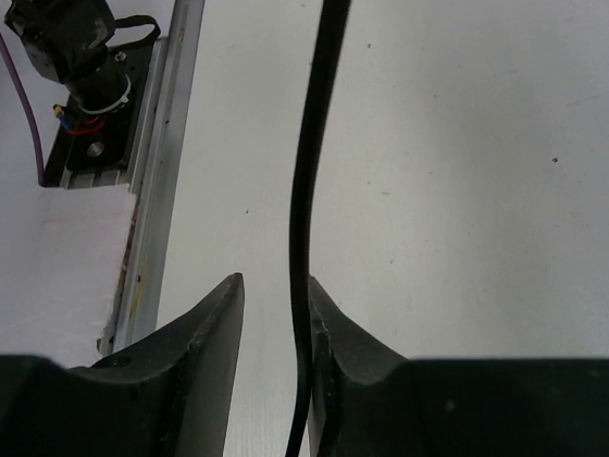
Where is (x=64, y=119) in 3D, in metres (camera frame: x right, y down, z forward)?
(-0.272, -0.124, 0.472)

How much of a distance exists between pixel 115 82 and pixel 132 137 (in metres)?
0.063

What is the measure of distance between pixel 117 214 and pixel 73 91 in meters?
0.152

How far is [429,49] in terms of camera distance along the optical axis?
0.469m

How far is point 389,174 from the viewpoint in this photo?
39.5cm

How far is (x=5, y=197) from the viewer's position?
1.495ft

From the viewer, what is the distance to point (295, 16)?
1.750 feet

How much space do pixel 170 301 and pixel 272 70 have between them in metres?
0.287

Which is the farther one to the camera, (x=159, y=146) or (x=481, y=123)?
(x=159, y=146)

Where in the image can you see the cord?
(310, 168)

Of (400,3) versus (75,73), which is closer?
(75,73)

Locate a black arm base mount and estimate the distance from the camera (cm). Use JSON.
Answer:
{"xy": [83, 70], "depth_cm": 42.9}

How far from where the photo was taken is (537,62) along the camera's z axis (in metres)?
0.435

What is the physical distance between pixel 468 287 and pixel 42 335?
36.1cm

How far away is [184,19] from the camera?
0.584 m

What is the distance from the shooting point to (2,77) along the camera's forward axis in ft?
1.873

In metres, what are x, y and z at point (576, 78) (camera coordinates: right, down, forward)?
(0.261, -0.143, 0.417)

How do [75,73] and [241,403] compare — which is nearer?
[241,403]

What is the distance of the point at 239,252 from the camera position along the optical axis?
1.236 feet
